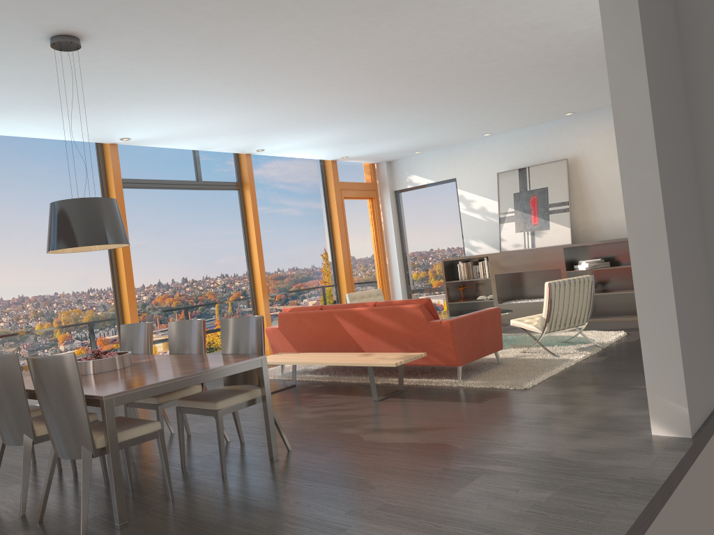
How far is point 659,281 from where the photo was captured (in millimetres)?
3688

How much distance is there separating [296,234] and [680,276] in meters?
7.33

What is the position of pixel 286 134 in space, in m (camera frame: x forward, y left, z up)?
(8.49, 0.97, 1.76)

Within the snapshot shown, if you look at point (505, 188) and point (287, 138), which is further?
point (505, 188)

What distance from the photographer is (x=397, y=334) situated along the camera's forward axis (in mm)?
6133

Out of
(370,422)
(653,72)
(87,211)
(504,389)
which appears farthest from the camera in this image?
(504,389)

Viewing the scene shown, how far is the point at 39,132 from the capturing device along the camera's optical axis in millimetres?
6899

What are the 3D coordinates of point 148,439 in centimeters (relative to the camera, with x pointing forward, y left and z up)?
(358, 121, -103)

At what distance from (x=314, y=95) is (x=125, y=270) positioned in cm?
330

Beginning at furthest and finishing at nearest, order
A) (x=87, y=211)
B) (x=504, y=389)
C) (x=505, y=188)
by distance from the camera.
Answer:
(x=505, y=188), (x=504, y=389), (x=87, y=211)

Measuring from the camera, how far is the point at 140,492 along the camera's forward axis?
3.86 metres

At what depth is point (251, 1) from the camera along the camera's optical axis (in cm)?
427

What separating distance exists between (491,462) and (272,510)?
1295 millimetres

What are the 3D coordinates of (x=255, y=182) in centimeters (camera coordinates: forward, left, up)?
(986, 162, 128)

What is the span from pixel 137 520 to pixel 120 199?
529 cm

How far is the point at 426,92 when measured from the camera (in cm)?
720

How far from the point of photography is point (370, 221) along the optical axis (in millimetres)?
11869

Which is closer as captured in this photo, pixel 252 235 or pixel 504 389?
pixel 504 389

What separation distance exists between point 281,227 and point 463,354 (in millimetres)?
5112

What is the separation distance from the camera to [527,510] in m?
2.93

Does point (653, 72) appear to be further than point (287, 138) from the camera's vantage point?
No

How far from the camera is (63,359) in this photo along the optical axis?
10.8ft

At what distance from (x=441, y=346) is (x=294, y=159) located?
18.7 ft
